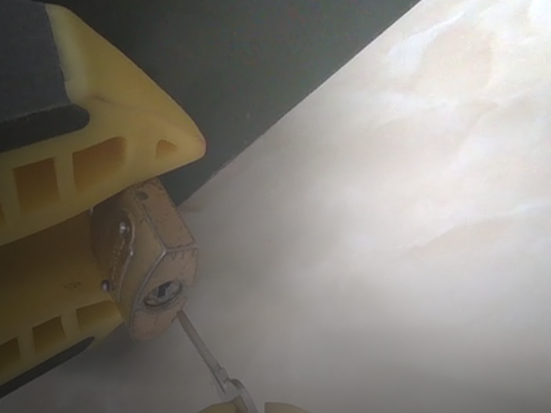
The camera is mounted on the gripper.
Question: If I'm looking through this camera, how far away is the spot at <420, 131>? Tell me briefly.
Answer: 137 millimetres from the camera.

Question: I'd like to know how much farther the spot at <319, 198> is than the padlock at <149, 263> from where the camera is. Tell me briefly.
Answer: 44 millimetres behind.

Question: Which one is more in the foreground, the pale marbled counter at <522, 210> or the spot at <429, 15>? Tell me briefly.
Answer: Going with the pale marbled counter at <522, 210>.

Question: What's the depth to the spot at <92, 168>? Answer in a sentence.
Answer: It's 103 millimetres away.

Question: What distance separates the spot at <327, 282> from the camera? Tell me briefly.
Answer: 132 millimetres from the camera.

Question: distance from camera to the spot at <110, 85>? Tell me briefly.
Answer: Maybe 98 millimetres.

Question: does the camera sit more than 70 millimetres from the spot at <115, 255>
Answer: Yep.

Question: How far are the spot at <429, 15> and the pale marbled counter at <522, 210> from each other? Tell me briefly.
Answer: approx 71 millimetres

